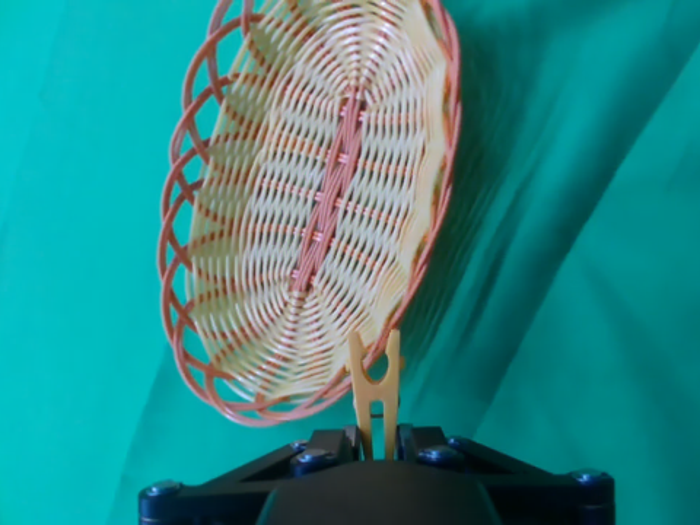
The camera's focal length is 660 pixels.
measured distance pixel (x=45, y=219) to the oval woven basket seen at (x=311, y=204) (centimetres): 21.7
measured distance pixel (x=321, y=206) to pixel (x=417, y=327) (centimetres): 7.4
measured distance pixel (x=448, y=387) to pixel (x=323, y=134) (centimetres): 13.2
